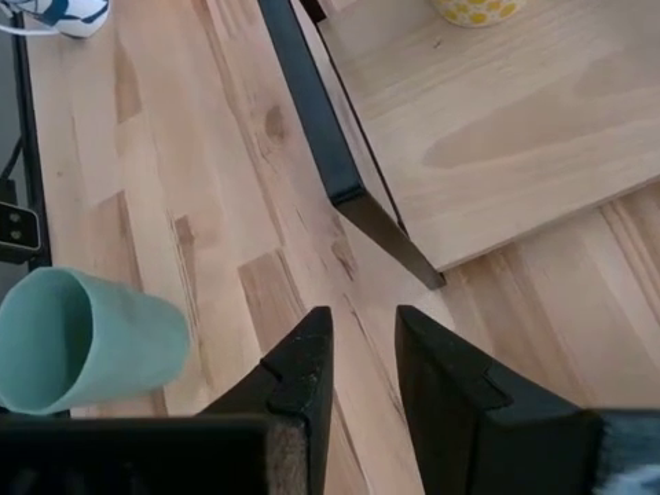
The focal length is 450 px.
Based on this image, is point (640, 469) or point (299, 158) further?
point (299, 158)

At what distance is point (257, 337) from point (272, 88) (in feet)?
0.667

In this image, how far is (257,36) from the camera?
15.39 inches

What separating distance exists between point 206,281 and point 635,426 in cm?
33.5

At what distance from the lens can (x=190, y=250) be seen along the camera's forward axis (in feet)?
1.183

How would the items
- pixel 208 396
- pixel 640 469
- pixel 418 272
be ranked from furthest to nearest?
pixel 208 396, pixel 418 272, pixel 640 469

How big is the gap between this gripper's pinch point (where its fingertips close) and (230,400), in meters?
0.053

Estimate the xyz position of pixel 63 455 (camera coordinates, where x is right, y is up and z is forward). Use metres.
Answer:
(-0.021, -0.016, 0.035)

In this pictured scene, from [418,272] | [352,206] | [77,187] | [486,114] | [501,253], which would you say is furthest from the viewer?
[77,187]

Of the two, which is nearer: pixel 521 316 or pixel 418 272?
pixel 418 272

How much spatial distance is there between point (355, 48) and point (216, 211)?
0.163m

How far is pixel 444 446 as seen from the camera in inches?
2.89

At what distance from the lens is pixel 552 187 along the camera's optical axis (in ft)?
0.769

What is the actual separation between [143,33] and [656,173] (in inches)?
17.76

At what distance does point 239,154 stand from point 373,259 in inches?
5.78

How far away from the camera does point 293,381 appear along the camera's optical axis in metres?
0.067

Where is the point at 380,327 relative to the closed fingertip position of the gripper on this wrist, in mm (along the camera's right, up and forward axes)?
(24, -34, 184)

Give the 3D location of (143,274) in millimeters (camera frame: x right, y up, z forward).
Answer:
(-157, -23, 372)

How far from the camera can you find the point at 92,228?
40.4 cm

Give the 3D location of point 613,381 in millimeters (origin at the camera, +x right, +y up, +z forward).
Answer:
(154, -73, 242)

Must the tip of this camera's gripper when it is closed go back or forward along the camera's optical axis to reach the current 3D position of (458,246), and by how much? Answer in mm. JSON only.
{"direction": "forward", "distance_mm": 135}

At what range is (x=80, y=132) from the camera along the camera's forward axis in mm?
442

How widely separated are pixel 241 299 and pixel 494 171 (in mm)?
197

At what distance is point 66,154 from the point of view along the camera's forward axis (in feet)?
1.447

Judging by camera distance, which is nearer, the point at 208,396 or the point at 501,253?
the point at 501,253

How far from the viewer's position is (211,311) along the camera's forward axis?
340mm

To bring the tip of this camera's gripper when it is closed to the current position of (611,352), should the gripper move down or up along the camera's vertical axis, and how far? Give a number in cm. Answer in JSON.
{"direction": "down", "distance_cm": 3.9}
